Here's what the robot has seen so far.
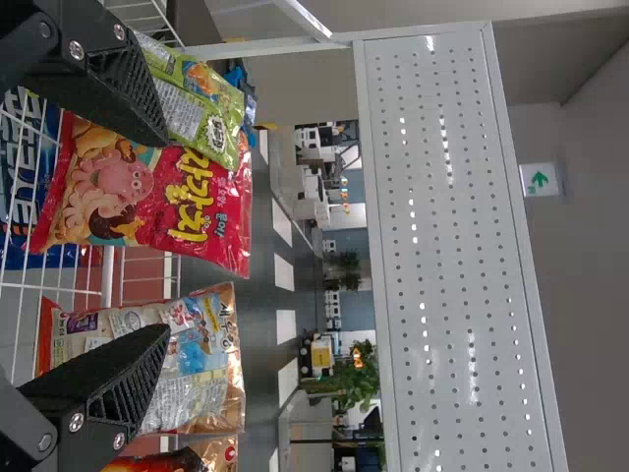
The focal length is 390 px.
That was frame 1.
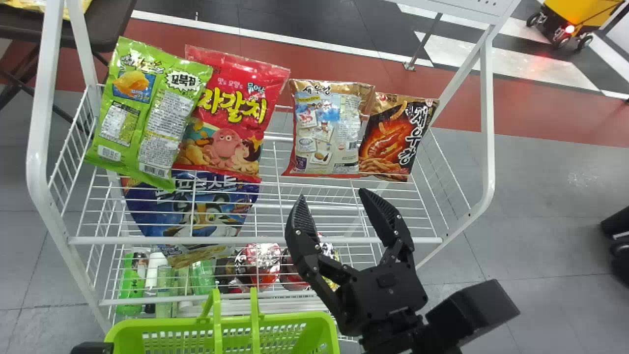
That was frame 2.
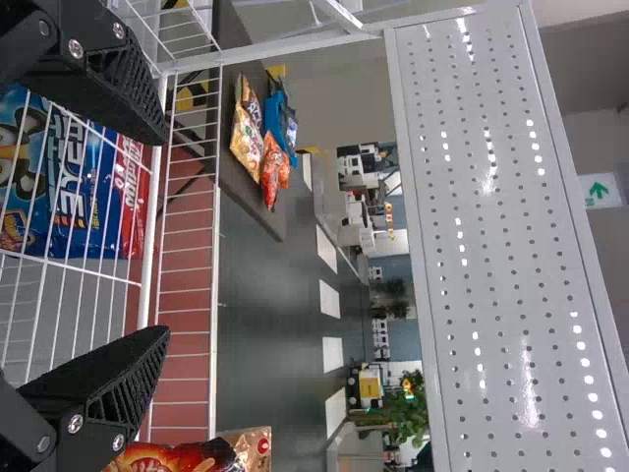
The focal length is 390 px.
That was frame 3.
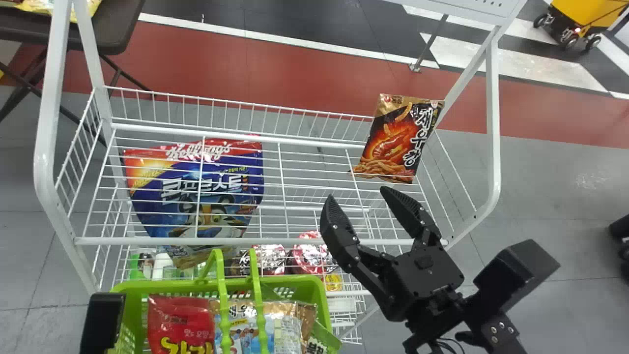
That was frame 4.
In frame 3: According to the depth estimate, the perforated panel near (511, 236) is 42.6 centimeters from the camera.
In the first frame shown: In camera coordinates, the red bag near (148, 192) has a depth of 41.8 centimeters.
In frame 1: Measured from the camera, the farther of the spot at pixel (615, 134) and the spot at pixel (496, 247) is the spot at pixel (615, 134).
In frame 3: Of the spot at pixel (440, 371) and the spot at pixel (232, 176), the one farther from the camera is the spot at pixel (232, 176).
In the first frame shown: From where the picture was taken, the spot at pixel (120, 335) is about 39.3 centimeters away.
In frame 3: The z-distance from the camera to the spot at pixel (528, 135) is 45.1 centimeters.
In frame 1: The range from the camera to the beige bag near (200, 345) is 42.1 centimeters.
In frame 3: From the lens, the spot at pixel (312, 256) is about 555.2 centimeters away.
